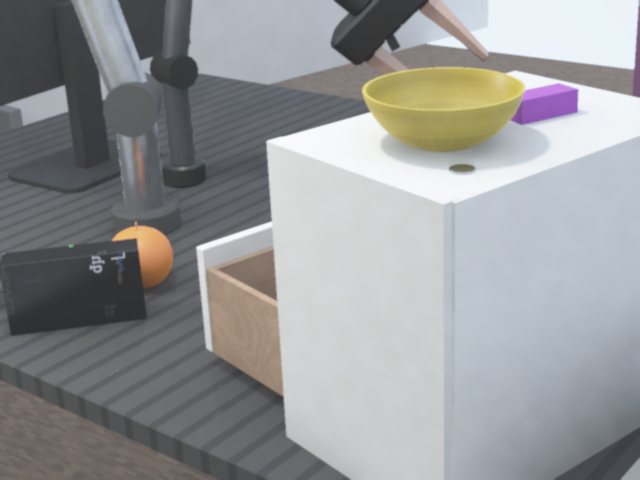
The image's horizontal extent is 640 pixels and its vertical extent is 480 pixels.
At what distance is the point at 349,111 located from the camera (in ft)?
6.919

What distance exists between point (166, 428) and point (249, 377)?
123mm

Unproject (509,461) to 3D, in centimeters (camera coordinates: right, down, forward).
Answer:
(16.2, 18.9, 94.6)

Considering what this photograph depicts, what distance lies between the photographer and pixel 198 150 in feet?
6.333

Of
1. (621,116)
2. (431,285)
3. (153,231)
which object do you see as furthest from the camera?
(153,231)

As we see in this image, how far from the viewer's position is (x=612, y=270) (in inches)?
37.98

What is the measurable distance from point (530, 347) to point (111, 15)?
2.655ft

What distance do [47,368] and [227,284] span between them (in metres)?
0.245

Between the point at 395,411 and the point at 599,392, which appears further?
the point at 599,392

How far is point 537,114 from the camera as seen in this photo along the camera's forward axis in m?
0.980

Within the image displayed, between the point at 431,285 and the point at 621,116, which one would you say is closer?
the point at 431,285

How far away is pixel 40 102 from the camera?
4863 mm

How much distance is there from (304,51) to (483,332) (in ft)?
16.479

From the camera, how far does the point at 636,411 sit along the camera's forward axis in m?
1.058

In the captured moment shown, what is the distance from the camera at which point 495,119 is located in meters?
0.885

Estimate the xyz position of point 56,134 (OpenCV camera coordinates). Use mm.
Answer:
(-490, -196, 2058)

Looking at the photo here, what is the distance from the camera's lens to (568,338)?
3.120 feet
